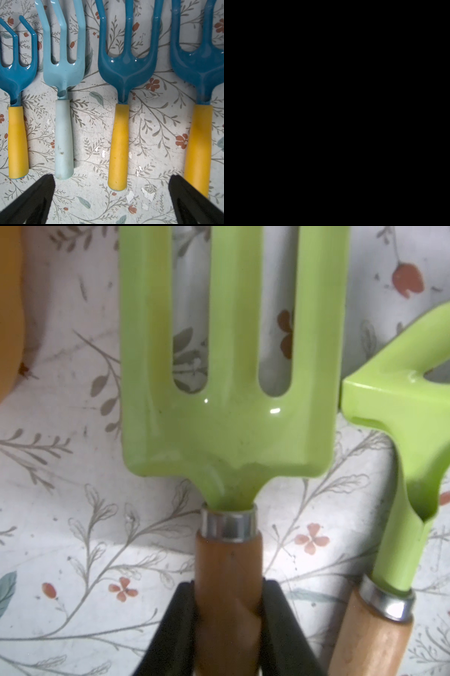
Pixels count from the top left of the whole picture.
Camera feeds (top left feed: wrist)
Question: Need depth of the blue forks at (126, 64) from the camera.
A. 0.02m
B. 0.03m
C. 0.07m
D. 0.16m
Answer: D

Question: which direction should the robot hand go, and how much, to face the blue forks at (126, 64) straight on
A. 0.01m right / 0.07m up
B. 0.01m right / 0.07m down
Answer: A

